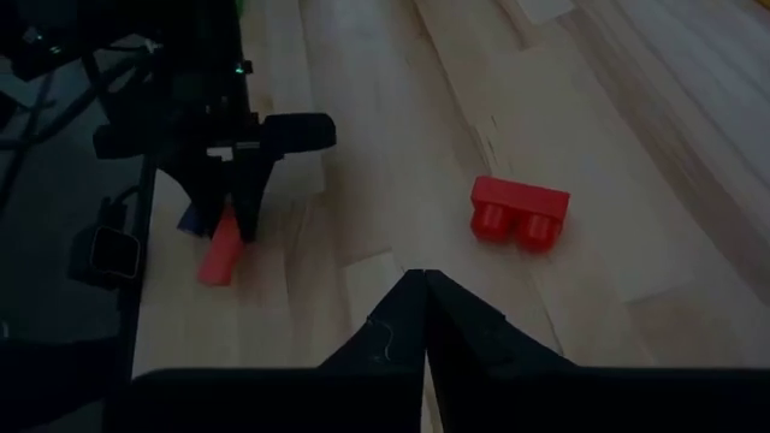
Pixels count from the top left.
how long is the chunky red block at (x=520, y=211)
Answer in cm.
approximately 5.9 cm
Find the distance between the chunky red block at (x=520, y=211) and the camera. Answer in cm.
approximately 26.5 cm
